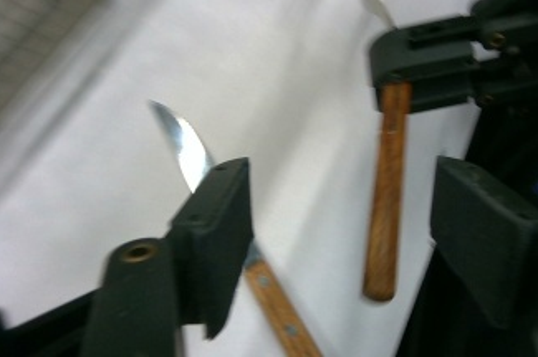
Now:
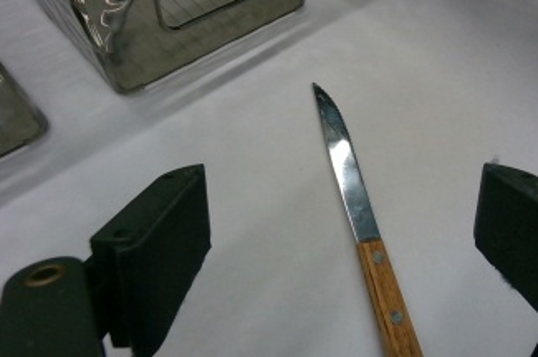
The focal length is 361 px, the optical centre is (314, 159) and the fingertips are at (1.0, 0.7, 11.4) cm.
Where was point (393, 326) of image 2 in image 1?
[289, 339]
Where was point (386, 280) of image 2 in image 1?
[275, 300]
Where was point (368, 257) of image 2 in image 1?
[254, 284]
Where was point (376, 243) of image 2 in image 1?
[260, 268]
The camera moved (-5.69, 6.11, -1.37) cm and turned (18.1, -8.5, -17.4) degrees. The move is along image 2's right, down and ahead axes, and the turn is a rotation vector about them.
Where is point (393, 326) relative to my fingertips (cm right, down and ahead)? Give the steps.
Same point in image 1: (289, 339)
Lens distortion: small
Without the rotation = (289, 339) rotated by (-18.1, 8.5, 17.4) degrees = (258, 497)
Shift in y = 497 - 326 = 171 px
Pixels from centre = 497 - 159 = 338 px
Depth = (focal length × move down - pixels from centre × move ahead) / shift = (361 × 6.11 - 338 × (-1.37)) / 171 = (2205.71 - (-463.06)) / 171 = 2668.77 / 171 = 15.6 cm
Right of the camera = (x - centre x) × depth / focal length = (393 - 314) × 15.6 / 361 = 3.4 cm
Down from the camera = (y - centre y) × depth / focal length = (326 - 159) × 15.6 / 361 = 7.2 cm
From the fingertips = (right, down, depth) - fingertips = (3.4, 7.2, 15.6) - (1.0, 0.7, 11.4) = (2.4, 6.5, 4.2) cm
If I closed now, would that point be between the fingertips? no
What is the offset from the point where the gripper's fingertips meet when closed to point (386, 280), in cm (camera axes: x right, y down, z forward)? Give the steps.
Same point in image 1: (275, 300)
Lens distortion: small
Without the rotation = (275, 300) rotated by (-18.1, 8.5, 17.4) degrees = (259, 436)
Shift in y = 436 - 280 = 156 px
Pixels from centre = 436 - 159 = 277 px
Depth = (focal length × move down - pixels from centre × move ahead) / shift = (361 × 6.11 - 277 × (-1.37)) / 156 = (2205.71 - (-379.49)) / 156 = 2585.2 / 156 = 16.6 cm
Right of the camera = (x - centre x) × depth / focal length = (386 - 314) × 16.6 / 361 = 3.3 cm
Down from the camera = (y - centre y) × depth / focal length = (280 - 159) × 16.6 / 361 = 5.6 cm
From the fingertips = (right, down, depth) - fingertips = (3.3, 5.6, 16.6) - (1.0, 0.7, 11.4) = (2.3, 4.9, 5.2) cm
If I closed now, would that point be between the fingertips? no
